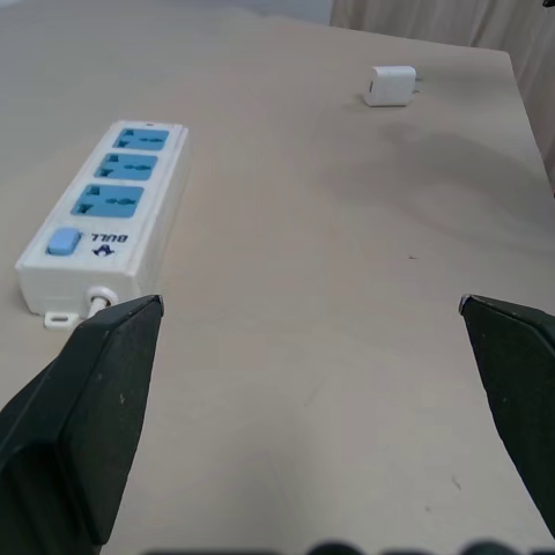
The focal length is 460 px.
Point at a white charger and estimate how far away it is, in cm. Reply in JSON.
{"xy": [391, 87], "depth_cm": 46.2}
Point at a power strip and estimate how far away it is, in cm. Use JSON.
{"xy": [94, 257], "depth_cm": 21.0}
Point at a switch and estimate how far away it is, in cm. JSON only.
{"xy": [63, 243], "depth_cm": 21.0}
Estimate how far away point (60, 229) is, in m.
0.219
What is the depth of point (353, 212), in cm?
30.4
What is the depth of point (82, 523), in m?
0.066
